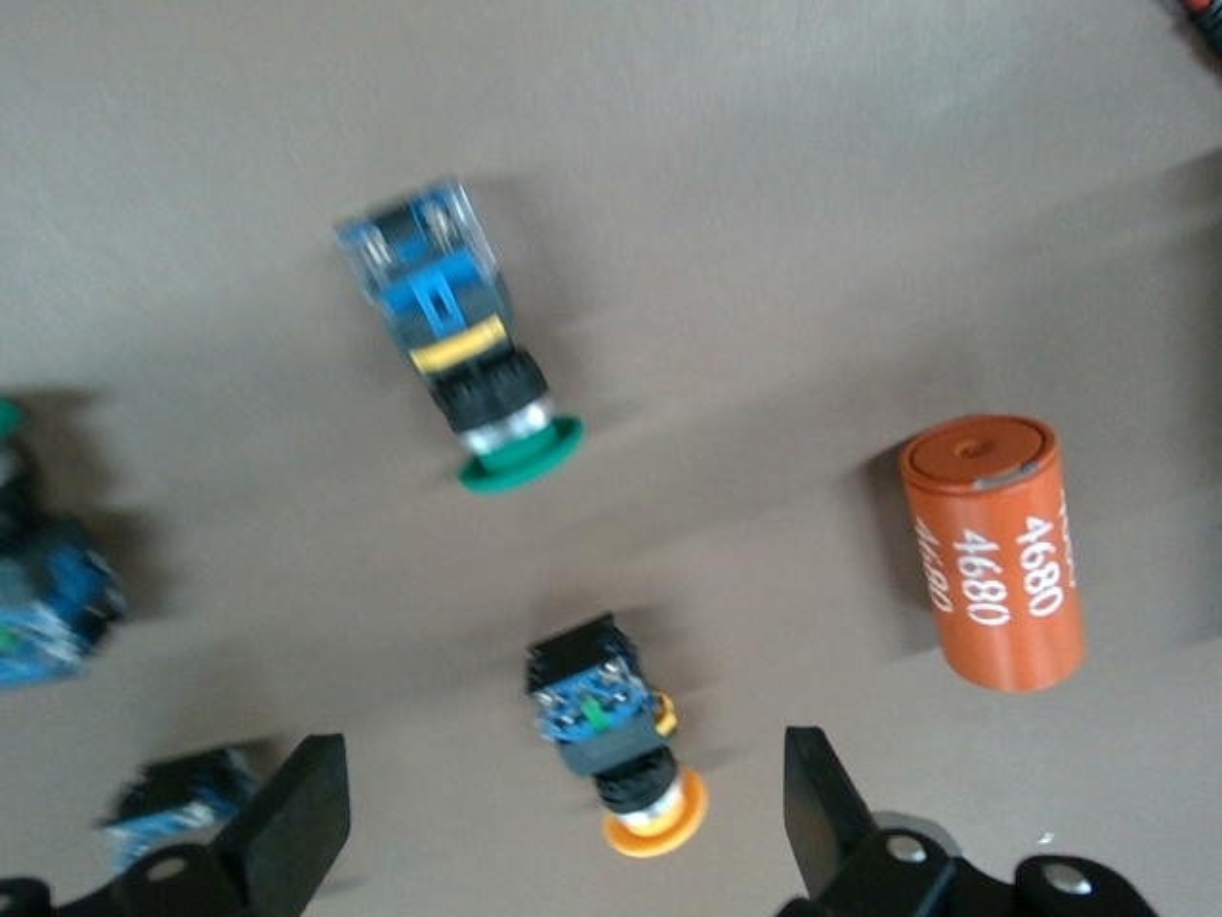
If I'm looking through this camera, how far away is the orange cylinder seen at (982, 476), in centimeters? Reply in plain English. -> The distance from the camera to the orange cylinder seen at (982, 476) is 21.4 centimeters.
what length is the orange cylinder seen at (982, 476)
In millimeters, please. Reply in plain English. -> Based on the photo, the length of the orange cylinder seen at (982, 476) is estimated at 89 millimeters.
